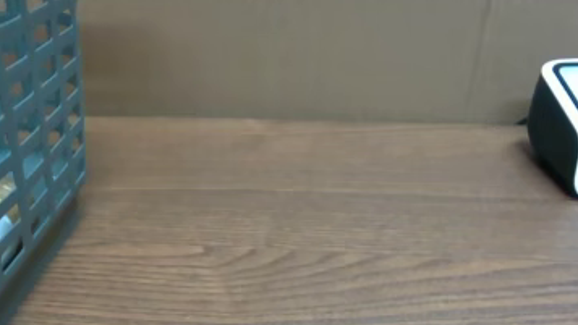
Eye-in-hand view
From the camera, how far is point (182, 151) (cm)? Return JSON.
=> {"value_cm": 55.1}
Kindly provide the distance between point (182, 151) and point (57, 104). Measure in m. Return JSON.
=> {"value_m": 0.208}
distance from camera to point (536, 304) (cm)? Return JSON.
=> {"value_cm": 35.6}
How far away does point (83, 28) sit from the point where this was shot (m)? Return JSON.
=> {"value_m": 0.597}
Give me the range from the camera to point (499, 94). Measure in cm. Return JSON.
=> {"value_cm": 61.3}
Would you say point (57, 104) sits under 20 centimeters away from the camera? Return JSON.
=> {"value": false}
